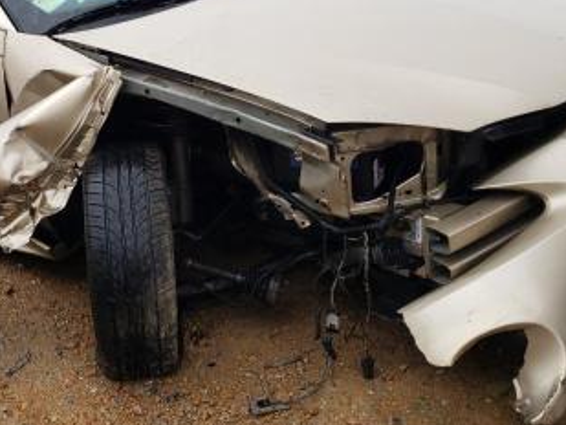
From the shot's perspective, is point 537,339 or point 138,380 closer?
point 537,339

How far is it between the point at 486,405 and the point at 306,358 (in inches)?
23.1

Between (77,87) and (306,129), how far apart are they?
2.26 feet

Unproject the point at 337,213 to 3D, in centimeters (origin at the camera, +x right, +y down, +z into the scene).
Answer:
(15, 0, 269)

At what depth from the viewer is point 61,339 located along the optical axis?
3.37m

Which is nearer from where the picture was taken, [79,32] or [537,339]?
[537,339]

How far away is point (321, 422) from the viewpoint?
9.44 feet

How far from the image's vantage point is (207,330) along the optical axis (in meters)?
3.35

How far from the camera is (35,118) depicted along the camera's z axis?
2725mm

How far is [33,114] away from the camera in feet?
8.96

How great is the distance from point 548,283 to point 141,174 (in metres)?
1.18

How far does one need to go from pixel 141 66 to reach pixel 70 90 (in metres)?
0.23

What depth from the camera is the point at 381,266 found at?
114 inches

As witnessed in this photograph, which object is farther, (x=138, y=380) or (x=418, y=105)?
(x=138, y=380)

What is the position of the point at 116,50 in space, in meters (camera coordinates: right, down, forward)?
(-0.50, -0.48, 2.85)

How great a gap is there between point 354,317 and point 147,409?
799 mm

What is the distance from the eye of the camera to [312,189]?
269cm

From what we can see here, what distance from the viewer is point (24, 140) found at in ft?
8.99

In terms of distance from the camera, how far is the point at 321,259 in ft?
10.3

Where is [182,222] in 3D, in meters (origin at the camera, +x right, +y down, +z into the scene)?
(-0.33, 0.03, 3.20)

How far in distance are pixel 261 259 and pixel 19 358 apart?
2.97 ft
